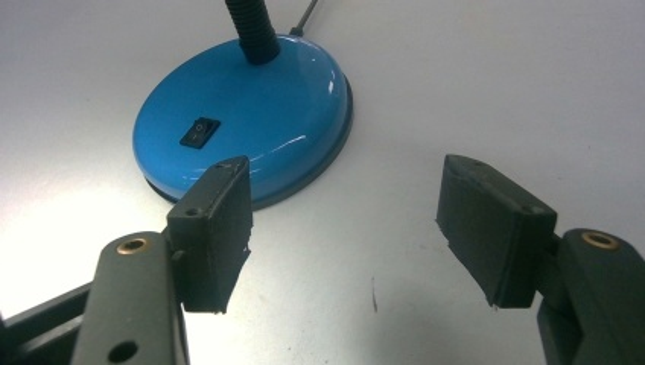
(1) At what distance from the camera does the black rocker switch at pixel (201, 131) appear in cm? Tell me briefly.
Solution: It's roughly 18.3 centimetres from the lens.
(2) What's the extra depth of the spot at (149, 224) beyond the spot at (295, 288) in cm? Tell me briefly.
Solution: The spot at (149, 224) is 3.5 centimetres farther back.
(3) Need depth of the spot at (388, 53) from the camera. In cm, please. Tell me briefly.
Solution: Roughly 23.6 centimetres from the viewpoint.
(4) Which of these is closer to the viewer: the spot at (521, 195) or the spot at (327, 335)? Tell me briefly.
Solution: The spot at (521, 195).
(5) I want to know how far the spot at (595, 125) is from the camera. In cm, please. Tell me briefly.
Solution: Approximately 17.1 centimetres.
(6) Estimate how far the black rocker switch at pixel (201, 131) lies from the spot at (595, 125) in the physical scene. In cm, please. Tell me briefly.
Solution: Approximately 21.0 centimetres.
(7) Work out how far the spot at (181, 133) is from the spot at (388, 53). In cm, please. Tell me briefly.
Solution: 15.0 centimetres
